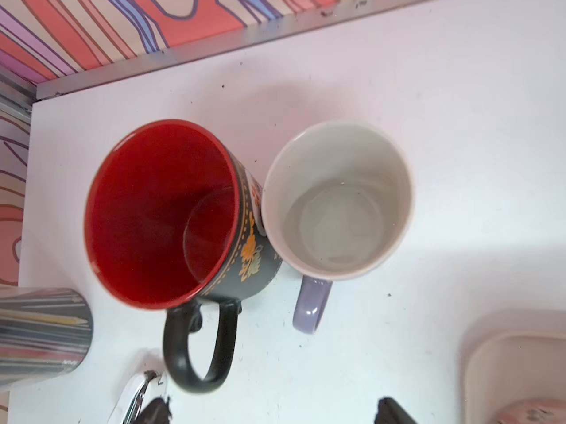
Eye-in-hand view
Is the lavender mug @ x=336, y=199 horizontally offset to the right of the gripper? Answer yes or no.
yes
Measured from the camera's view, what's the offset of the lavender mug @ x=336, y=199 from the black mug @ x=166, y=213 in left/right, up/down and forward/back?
right 14.2 cm, up 1.2 cm and forward 1.1 cm
